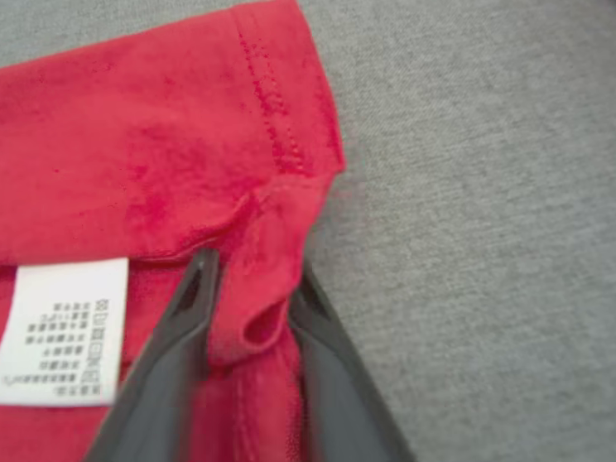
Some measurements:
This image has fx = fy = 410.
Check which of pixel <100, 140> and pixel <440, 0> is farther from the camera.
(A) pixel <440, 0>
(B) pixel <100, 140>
A
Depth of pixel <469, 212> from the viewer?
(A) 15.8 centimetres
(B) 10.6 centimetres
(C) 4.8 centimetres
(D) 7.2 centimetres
B
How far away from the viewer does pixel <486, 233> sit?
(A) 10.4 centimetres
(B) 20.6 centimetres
A
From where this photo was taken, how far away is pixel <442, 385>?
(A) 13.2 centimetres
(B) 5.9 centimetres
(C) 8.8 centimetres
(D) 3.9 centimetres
C
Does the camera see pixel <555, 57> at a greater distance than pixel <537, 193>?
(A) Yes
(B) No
A
